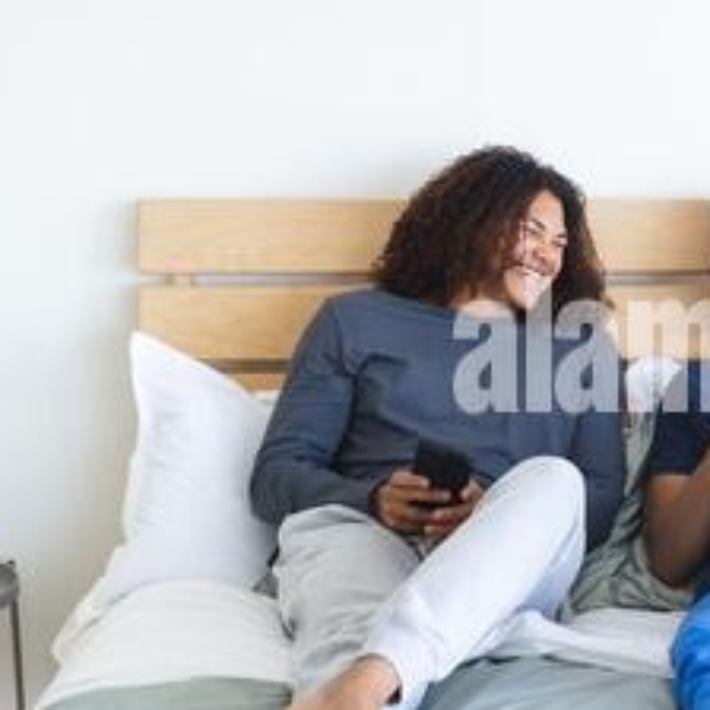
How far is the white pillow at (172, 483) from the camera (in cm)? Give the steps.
Opposite edges: (143, 332), (108, 602)
Physical size ≈ 38.9 cm
Size in pixels = √((143 - 108)² + (602 - 332)²) = 272 px
Focal length ≈ 1820 px
Depth = focal length × physical size / size in pixels = 1820 × 38.9 / 272 = 260.3 cm
